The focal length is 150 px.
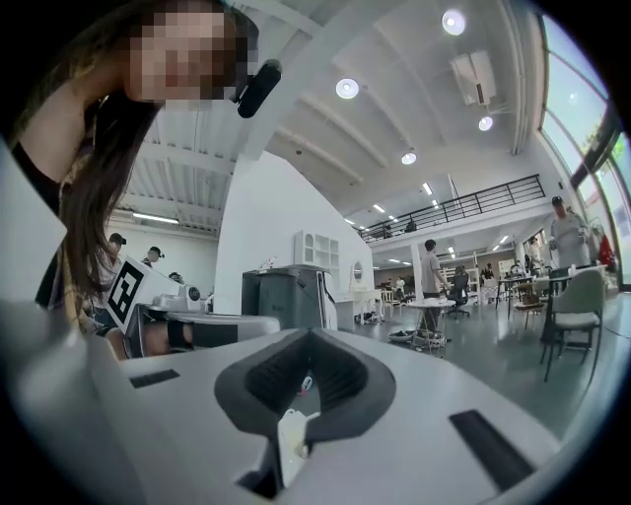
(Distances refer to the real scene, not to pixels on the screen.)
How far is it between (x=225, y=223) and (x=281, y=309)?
2.995ft

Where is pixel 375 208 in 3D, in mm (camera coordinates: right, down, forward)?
(3264, -2360, 7065)

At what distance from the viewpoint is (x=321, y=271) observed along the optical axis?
1.33m

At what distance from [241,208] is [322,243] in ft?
5.82

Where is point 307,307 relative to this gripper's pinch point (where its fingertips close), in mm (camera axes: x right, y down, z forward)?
(-23, 359, 1034)

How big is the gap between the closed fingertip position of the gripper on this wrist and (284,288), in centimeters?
107.4

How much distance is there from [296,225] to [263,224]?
2.108ft

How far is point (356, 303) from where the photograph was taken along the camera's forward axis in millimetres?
3114

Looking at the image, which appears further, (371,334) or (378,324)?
(378,324)

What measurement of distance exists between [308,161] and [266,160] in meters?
3.55

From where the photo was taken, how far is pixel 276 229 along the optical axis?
8.026 ft

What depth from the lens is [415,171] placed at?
4.61 m

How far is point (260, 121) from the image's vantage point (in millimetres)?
1117

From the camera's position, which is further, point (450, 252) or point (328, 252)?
point (450, 252)

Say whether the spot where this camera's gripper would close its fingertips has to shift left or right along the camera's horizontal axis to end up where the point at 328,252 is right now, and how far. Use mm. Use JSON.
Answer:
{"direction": "right", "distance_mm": 359}

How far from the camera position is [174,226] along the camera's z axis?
318.7 cm

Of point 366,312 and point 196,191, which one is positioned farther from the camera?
point 366,312

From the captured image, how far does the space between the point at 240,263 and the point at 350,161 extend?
6402 millimetres

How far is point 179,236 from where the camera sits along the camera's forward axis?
3.31 m

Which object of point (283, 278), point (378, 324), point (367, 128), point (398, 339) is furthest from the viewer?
point (367, 128)

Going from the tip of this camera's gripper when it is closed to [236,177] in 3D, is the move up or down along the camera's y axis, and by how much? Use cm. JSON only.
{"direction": "up", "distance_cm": 86.5}

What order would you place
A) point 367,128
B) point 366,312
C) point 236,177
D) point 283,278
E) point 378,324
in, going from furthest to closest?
1. point 367,128
2. point 366,312
3. point 378,324
4. point 236,177
5. point 283,278

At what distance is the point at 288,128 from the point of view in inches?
164.96

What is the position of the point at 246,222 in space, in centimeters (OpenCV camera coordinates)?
(-62.7, -32.0, 138.4)

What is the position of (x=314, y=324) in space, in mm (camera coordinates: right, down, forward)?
(25, 568, 1145)

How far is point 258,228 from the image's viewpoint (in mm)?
2238

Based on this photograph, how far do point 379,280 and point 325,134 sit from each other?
6.93m
